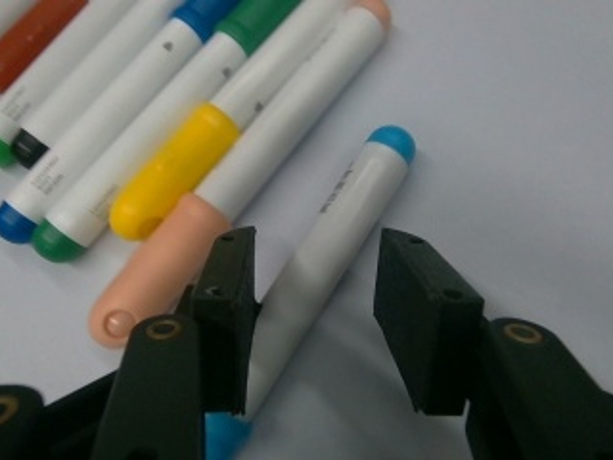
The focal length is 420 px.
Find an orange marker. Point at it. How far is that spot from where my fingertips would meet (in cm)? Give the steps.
Where the fingertips would meet: at (308, 254), depth ~ 11.2 cm
Orange marker: at (25, 39), depth ~ 14.8 cm
Forward = object depth - fingertip depth = 14.8 - 11.2 = 3.6 cm
Right of the fingertips ~ -9.9 cm
Down from the fingertips ~ -7.5 cm
Total distance = sqrt(forward**2 + right**2 + down**2) = sqrt(3.6**2 + (-9.9)**2 + (-7.5)**2) = 12.9 cm
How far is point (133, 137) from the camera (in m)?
0.13
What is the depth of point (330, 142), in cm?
13.6
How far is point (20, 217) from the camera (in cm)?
12.8
